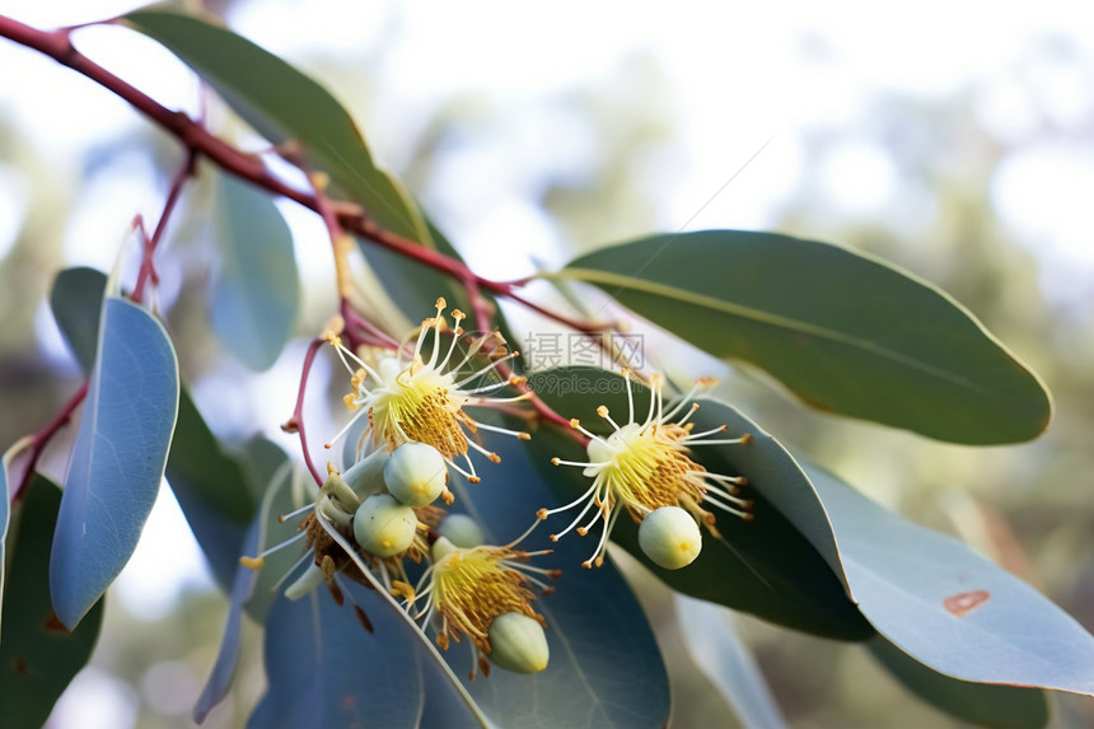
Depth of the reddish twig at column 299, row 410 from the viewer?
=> ~223mm.
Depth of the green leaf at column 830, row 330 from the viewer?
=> ~269mm.
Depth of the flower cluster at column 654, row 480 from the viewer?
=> ~222mm.
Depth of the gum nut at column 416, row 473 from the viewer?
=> ~200mm.
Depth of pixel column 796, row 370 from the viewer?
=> ~278mm.
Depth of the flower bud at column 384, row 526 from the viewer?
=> ~202mm.
